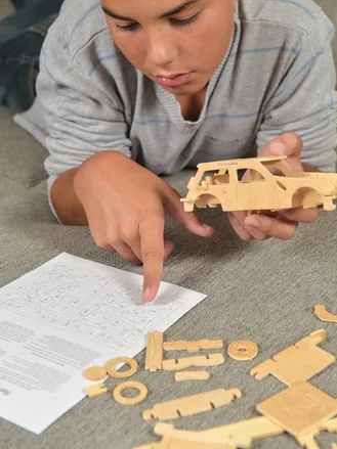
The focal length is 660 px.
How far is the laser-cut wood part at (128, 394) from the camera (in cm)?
71.6
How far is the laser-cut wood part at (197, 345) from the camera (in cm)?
78.9
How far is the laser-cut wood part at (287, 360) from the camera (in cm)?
75.1
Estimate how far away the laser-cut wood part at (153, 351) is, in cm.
77.6
